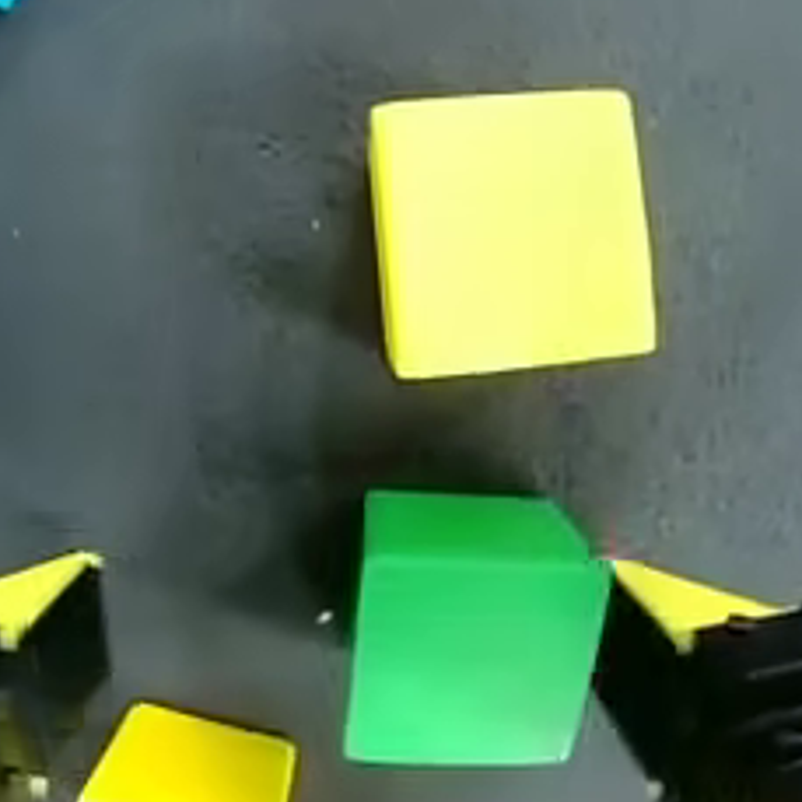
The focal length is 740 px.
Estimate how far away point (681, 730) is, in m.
0.07
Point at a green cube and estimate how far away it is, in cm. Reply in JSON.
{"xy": [485, 586], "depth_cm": 7.9}
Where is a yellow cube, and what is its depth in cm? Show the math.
Position in the image: (506, 194)
Edge pixels: (499, 95), (525, 367)
Apparent size = √((525 − 499)² + (367 − 95)²) = 273 px
True size ≈ 3.0 cm
Depth = focal length × true size ÷ apparent size = 740 × 3.0 ÷ 273 = 8.1 cm
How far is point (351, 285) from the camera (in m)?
0.11
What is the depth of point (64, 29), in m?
0.11
